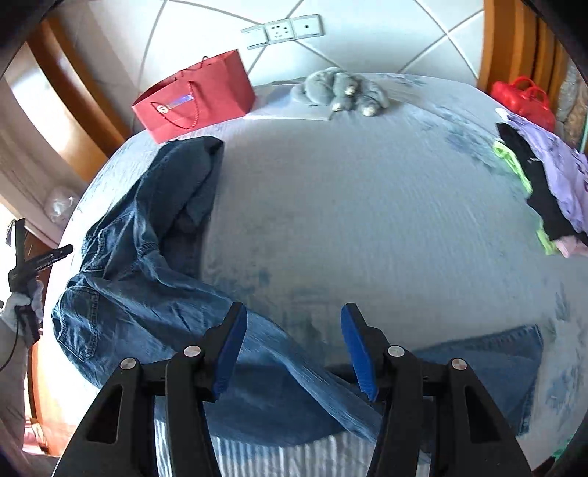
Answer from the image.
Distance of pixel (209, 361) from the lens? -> 71mm
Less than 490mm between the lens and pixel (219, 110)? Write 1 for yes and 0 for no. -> 1
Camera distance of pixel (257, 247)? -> 241mm
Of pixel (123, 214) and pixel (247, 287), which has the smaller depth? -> pixel (247, 287)
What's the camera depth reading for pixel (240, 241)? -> 250mm
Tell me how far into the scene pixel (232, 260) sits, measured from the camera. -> 241mm
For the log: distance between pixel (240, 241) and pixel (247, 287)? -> 55mm
